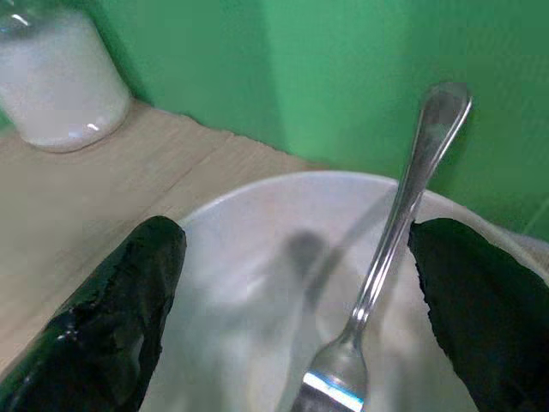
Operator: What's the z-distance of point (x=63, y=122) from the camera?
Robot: As far as I can tell, point (x=63, y=122) is 28.6 centimetres from the camera.
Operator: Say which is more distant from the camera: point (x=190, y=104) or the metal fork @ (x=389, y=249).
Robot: Depth comparison of point (x=190, y=104) and the metal fork @ (x=389, y=249): the farther is point (x=190, y=104).
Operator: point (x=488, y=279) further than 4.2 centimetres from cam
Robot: Yes.
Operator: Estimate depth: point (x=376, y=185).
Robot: Point (x=376, y=185) has a depth from the camera of 15.4 centimetres.
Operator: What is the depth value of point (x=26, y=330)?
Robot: The estimated depth of point (x=26, y=330) from the camera is 20.9 centimetres.
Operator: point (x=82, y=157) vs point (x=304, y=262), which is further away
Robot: Checking point (x=82, y=157) against point (x=304, y=262), the farther from the camera turns out to be point (x=82, y=157).
